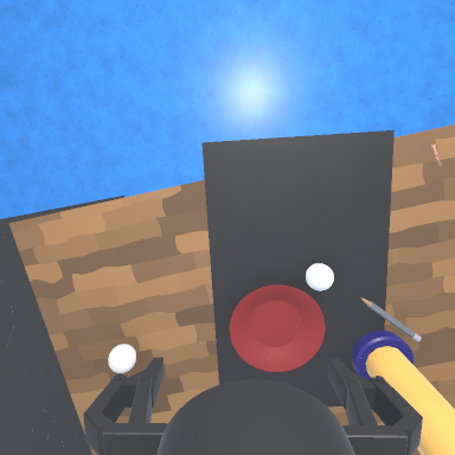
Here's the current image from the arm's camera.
how far in front of the tool tip is the pencil, along the approach
[inches] No need to be exact. Number only.
10
Horizontal and vertical move so the jaws point at the bolt (inches)? No need to be exact.
11 to the right / 6 up
The plate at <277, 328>, relative to the gripper: left side or right side?
right
aim check on the ball at <319, 276>, tolerance 2 in
Reply YES or NO.
NO
Given the gripper's current pointing direction, how far ahead of the fingertips is the ball at <319, 276> (inches)? No need to be exact. Number only.
9
Relative to my fingertips, how far to the side is the ball at <122, 358> (inches)? No need to be exact.
7 to the left
